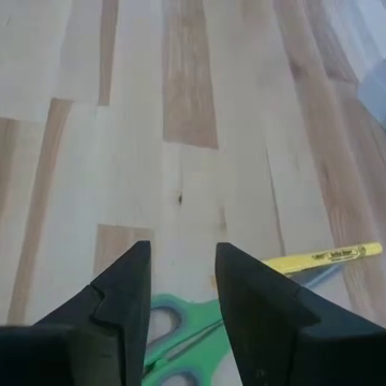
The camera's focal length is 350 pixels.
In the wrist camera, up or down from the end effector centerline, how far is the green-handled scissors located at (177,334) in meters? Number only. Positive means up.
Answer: -0.087
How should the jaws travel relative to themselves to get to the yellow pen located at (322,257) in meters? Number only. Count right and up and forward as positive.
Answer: [0.111, -0.072, 0.120]
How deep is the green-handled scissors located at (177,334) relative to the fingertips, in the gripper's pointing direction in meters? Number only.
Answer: 0.061
